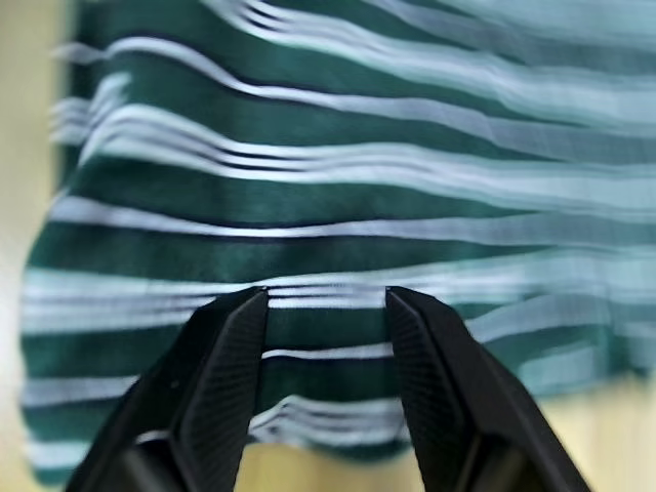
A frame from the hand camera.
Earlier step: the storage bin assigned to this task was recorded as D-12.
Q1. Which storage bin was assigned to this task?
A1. Bin D-12.

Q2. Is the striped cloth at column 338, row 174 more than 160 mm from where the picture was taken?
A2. no

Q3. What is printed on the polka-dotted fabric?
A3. The fabric has stripes, not polka dots.

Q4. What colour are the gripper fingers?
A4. The gripper fingers are black.

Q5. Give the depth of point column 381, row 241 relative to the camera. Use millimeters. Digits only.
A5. 112

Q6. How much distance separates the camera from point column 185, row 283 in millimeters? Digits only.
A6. 91

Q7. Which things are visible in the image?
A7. A striped piece of fabric, a pale surface beneath it, and two gripper fingers are visible.

